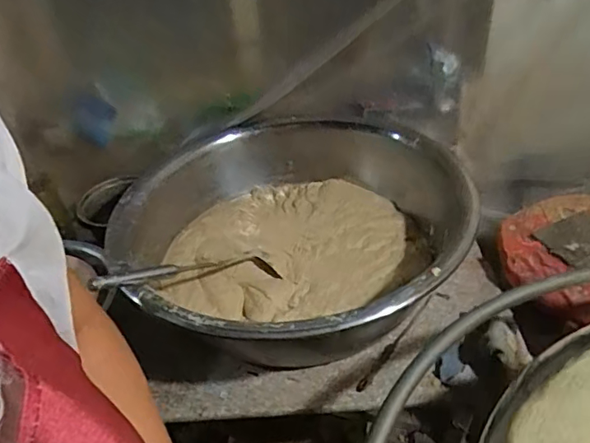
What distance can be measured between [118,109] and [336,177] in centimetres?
48.6

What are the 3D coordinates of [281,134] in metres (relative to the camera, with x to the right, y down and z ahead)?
(-0.030, -0.190, 1.130)

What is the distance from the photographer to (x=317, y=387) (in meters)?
0.780

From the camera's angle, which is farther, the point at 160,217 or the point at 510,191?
the point at 510,191

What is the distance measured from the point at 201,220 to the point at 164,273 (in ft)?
0.988

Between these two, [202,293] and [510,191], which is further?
[510,191]

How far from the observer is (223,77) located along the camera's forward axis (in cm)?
111.1

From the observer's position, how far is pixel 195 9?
41.15 inches

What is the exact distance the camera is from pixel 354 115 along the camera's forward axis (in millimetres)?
1102

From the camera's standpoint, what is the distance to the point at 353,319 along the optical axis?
63.5 cm

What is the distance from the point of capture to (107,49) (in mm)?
1047

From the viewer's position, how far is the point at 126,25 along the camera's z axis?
3.374 feet

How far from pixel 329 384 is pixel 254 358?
0.120 m

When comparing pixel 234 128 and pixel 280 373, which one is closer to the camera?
pixel 280 373

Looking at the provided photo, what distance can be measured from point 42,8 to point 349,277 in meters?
0.757

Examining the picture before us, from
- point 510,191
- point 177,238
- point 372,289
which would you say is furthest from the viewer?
point 510,191

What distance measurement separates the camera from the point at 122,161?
1.128 m

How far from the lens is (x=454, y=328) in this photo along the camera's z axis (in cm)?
57.4

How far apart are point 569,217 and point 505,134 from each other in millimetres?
614

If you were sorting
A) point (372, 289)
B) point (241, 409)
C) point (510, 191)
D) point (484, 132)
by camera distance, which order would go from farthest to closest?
1. point (484, 132)
2. point (510, 191)
3. point (372, 289)
4. point (241, 409)

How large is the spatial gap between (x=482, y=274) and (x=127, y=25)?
83.1cm

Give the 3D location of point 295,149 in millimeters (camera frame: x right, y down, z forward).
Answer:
(0, -158, 1136)

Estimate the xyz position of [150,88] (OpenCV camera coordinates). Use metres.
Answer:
(-0.307, -0.282, 1.104)
